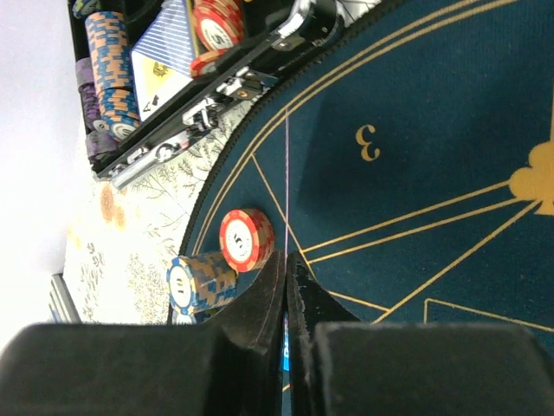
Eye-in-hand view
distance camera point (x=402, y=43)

16.1 centimeters.

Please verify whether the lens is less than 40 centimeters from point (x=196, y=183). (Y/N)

Y.

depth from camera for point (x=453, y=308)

15.5 centimeters.

